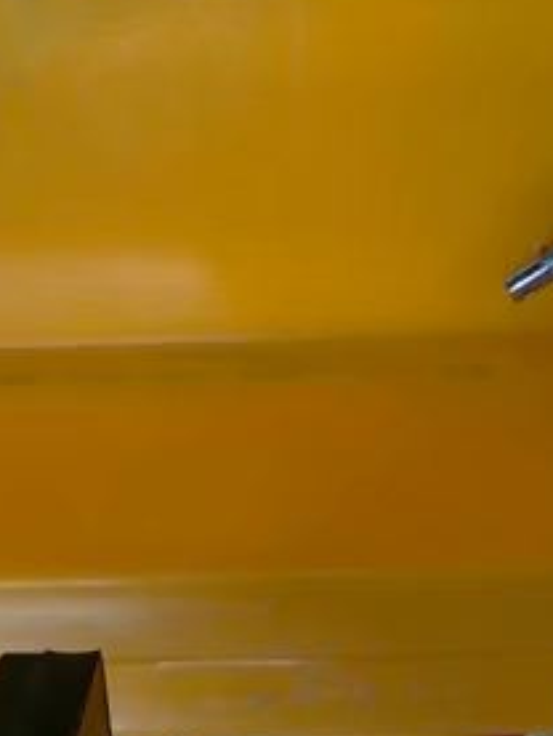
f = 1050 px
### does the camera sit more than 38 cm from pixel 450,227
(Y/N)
N.

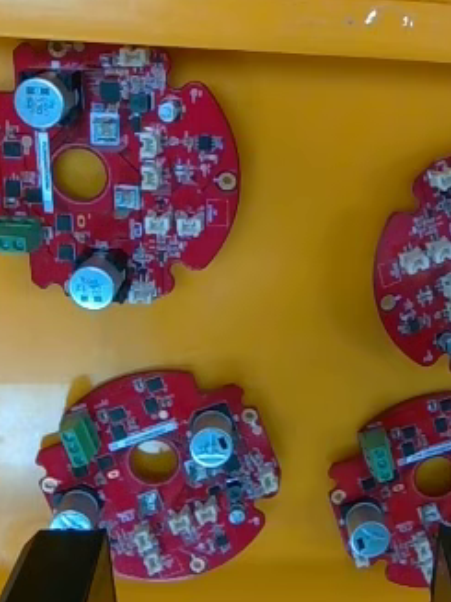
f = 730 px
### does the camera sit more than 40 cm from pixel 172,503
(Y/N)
N.

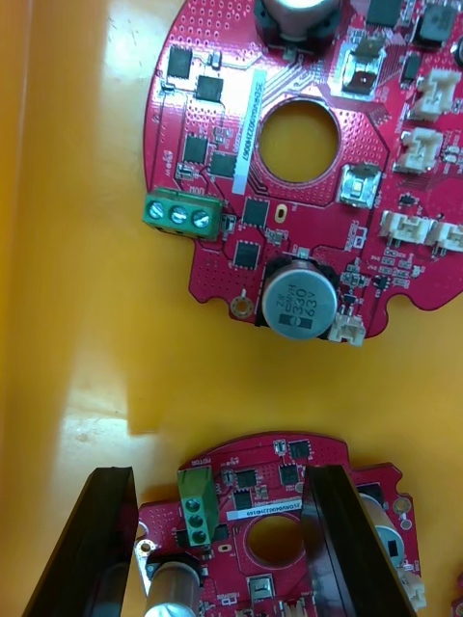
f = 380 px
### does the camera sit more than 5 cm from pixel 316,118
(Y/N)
Y.

